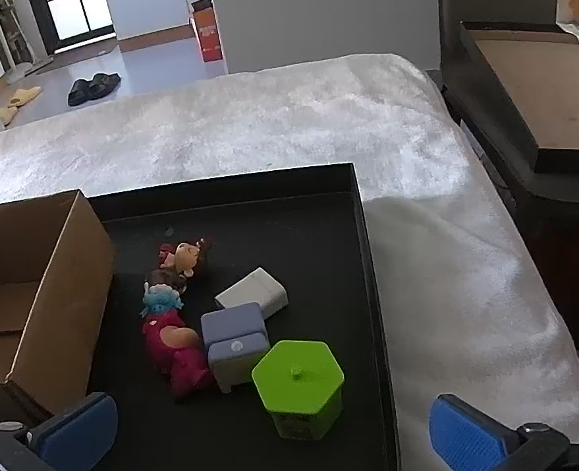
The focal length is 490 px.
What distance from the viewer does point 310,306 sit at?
361mm

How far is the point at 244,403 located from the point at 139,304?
0.134 meters

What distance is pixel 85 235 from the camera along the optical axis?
0.352 m

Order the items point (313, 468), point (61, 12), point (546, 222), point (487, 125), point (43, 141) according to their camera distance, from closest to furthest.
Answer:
1. point (313, 468)
2. point (546, 222)
3. point (487, 125)
4. point (43, 141)
5. point (61, 12)

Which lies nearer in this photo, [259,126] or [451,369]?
[451,369]

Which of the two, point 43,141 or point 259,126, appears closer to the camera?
point 259,126

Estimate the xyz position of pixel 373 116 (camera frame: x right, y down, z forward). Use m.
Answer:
(0.102, -0.145, 0.580)

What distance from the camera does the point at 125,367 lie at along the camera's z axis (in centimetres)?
33.8

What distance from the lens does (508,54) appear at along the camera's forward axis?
608mm

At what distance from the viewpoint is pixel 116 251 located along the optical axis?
442 mm

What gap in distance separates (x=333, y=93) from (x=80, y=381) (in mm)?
497

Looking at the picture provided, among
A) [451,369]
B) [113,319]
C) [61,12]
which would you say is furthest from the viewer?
[61,12]

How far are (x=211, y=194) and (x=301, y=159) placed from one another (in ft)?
0.398

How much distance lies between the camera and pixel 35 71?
107.20 inches

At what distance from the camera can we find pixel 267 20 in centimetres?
151.7

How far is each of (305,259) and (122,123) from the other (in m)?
0.456

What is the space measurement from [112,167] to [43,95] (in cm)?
209.9

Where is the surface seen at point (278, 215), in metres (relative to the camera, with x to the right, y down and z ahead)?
(-0.010, -0.018, 0.448)

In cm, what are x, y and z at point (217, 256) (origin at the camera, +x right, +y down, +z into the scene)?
(-6.1, 1.7, 41.6)

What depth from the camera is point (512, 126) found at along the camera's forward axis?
521 mm

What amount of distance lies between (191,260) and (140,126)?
0.382 metres

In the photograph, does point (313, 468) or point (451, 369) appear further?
point (451, 369)

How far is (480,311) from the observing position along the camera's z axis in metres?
0.327
